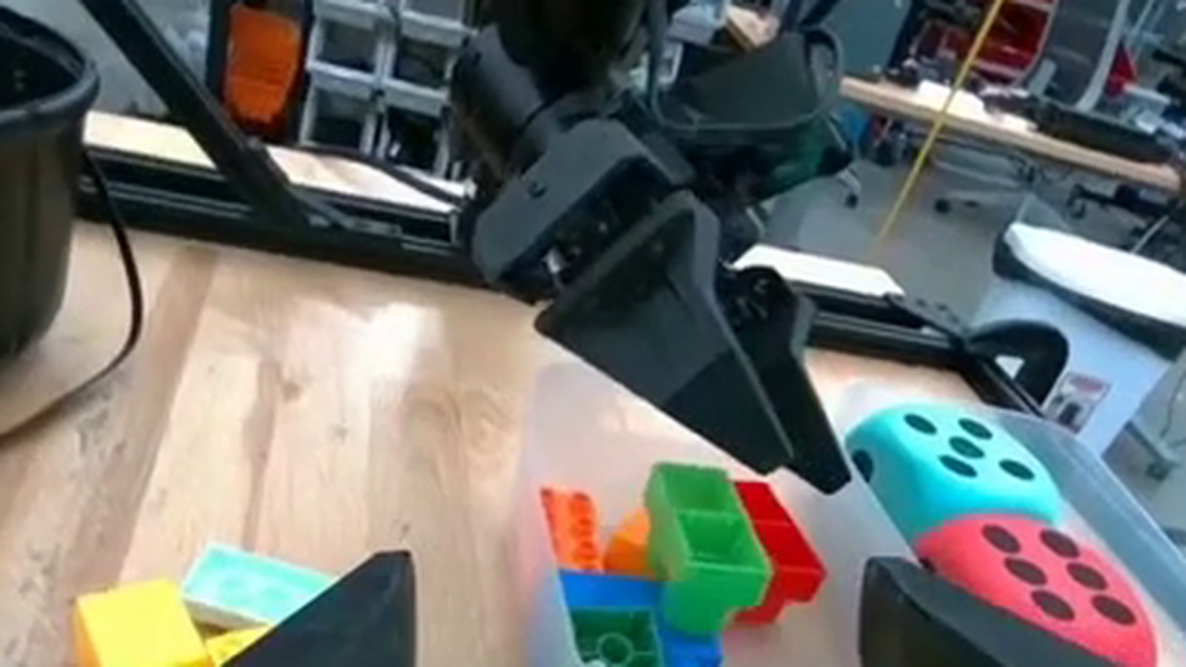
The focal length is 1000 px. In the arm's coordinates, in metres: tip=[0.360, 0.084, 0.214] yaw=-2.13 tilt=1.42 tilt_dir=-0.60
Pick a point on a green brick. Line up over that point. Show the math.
Green brick: at (702, 536)
Going straight down, the gripper lands: below the picture
Error right in the picture ≈ 0.074 m
Error up in the picture ≈ 0.212 m
Picture right, in the arm's axes = (cos(yaw), sin(yaw)) = (cos(-2.13), sin(-2.13)) = (-0.531, -0.848)
Picture up, in the arm's axes = (-sin(yaw), cos(yaw)) = (0.848, -0.531)
Move = error right * picture right + error up * picture up = 0.074 * (-0.531, -0.848) + 0.212 * (0.848, -0.531) = (0.140, -0.175) m
New position = tip + move = (0.360, 0.084) + (0.140, -0.175) = (0.500, -0.091) m
Distance to move = sqrt(0.140^2 + (-0.175)^2) = 0.224 m
Lined up before the move (within 0.02 m)? 0.224 >= 0.02, so no
